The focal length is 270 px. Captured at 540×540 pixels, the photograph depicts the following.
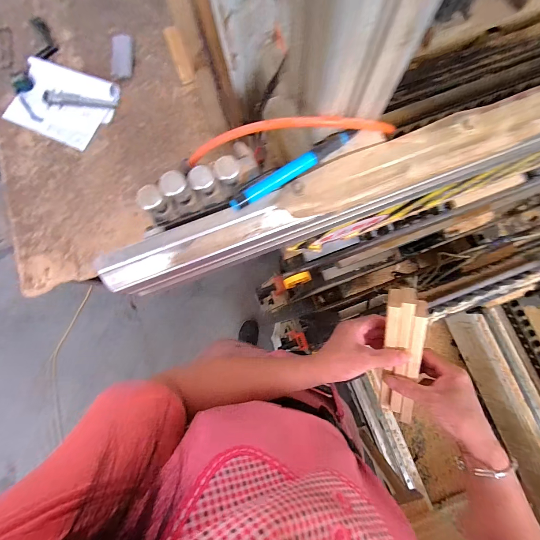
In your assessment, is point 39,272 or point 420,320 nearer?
point 420,320

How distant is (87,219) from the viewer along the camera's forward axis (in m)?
0.822

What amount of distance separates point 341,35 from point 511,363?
132.4 centimetres

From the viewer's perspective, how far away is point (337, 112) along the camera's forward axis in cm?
20.5

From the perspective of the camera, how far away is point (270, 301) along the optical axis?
1.187 m

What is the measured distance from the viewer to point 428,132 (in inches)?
9.18

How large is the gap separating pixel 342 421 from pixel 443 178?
1.237 ft

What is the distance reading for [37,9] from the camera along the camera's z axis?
938mm

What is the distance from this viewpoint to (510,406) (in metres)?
1.051

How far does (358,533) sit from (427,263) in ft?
4.192

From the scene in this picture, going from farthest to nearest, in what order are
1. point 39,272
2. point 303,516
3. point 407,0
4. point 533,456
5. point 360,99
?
point 533,456 > point 39,272 > point 360,99 > point 303,516 > point 407,0

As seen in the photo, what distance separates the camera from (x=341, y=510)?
0.191 m

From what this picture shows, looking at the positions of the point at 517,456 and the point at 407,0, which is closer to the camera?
the point at 407,0

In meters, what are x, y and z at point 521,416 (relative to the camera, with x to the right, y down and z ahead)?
(0.947, 0.553, 1.022)

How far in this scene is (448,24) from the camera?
1.456 feet

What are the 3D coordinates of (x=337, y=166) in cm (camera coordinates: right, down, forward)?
(5.8, -8.8, 23.1)

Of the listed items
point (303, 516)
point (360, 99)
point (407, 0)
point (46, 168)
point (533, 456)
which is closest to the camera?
point (407, 0)

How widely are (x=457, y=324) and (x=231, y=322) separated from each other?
3.391 ft

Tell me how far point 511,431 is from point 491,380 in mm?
216

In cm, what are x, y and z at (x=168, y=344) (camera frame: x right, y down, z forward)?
(-53.2, 38.9, 141.8)

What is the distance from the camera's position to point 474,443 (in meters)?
0.306

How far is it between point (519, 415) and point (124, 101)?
182.0cm

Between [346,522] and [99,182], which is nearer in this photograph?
[346,522]
